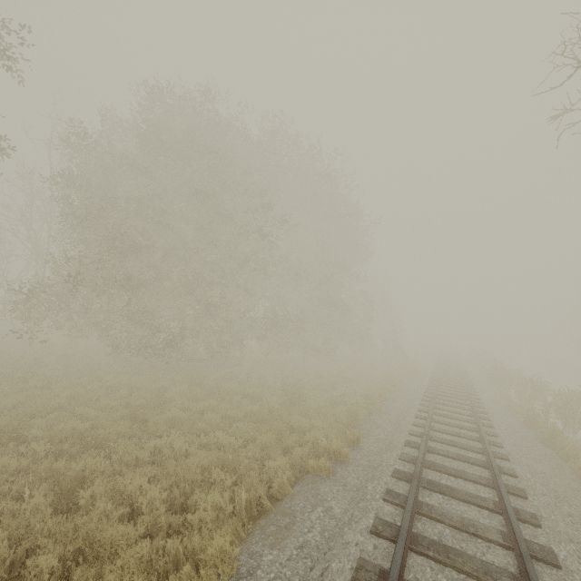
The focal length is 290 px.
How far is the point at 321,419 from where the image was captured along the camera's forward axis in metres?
10.2

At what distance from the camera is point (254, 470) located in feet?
20.8

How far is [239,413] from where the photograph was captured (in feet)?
31.4

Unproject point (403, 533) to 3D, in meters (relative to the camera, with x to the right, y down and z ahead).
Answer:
(1.65, 3.55, 4.24)

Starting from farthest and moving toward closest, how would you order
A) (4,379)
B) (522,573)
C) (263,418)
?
(4,379), (263,418), (522,573)

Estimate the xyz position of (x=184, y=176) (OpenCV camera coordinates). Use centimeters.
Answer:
(-533, -574, 1463)

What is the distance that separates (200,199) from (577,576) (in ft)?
53.0

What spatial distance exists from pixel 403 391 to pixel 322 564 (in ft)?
42.0

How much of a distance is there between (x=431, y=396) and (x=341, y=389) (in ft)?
14.0

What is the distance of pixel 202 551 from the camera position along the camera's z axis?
4320 millimetres

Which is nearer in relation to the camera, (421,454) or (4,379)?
(421,454)

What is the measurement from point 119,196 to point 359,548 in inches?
651

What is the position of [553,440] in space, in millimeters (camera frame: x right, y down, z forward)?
(8962, 5123, 9906)

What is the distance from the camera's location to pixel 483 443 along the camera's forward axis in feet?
28.0

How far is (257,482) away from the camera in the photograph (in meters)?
6.23

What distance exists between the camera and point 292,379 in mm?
15867

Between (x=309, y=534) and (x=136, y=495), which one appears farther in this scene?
(x=136, y=495)

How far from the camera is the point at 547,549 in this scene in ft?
14.7

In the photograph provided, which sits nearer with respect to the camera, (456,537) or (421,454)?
(456,537)

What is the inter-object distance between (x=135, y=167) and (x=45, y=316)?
8.50 meters

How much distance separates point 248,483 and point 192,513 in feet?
4.53

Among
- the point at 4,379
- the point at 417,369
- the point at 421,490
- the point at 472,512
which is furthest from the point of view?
the point at 417,369

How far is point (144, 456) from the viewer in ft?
21.1
